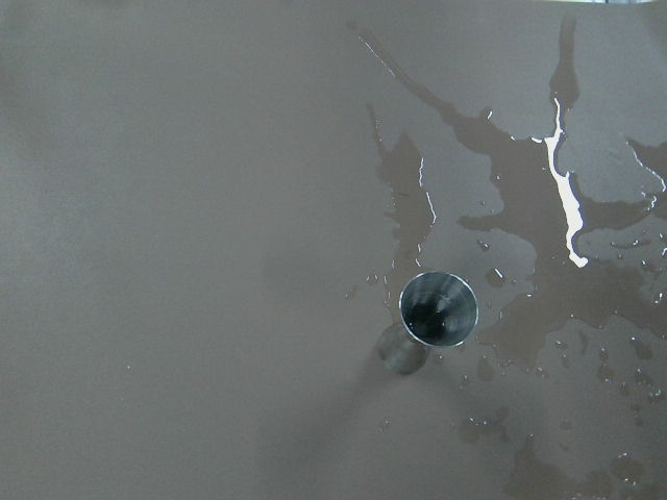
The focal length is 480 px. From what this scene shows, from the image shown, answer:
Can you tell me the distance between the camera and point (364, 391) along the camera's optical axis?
37.8 centimetres

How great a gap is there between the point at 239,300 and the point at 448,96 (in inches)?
11.56

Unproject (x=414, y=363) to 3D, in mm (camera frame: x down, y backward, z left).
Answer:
(88, -387, -64)

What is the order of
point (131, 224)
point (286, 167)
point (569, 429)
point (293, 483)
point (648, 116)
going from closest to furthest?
1. point (293, 483)
2. point (569, 429)
3. point (131, 224)
4. point (286, 167)
5. point (648, 116)

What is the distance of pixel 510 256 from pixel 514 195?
0.209ft

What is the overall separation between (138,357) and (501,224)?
1.081ft

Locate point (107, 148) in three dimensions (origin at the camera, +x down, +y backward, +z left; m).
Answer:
(-0.096, -0.446, 0.208)

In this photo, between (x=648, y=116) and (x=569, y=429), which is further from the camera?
(x=648, y=116)

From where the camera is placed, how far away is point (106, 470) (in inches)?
13.59

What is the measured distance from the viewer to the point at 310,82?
0.49m

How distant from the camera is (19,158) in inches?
17.21

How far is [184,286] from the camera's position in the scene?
401 mm

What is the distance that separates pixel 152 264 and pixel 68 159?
0.438ft

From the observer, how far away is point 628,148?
48.2 centimetres

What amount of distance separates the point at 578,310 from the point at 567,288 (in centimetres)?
2.1

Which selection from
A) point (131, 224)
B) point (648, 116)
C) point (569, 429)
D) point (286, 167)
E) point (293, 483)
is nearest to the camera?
point (293, 483)

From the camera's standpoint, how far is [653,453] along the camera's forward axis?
0.37m

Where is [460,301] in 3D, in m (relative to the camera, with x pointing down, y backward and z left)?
(0.030, -0.301, -0.078)

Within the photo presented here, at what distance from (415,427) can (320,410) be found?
0.07 meters

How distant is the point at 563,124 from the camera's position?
489mm

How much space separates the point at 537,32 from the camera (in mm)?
534

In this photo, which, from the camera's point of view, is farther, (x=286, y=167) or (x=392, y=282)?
(x=286, y=167)

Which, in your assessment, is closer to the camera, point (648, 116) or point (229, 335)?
point (229, 335)
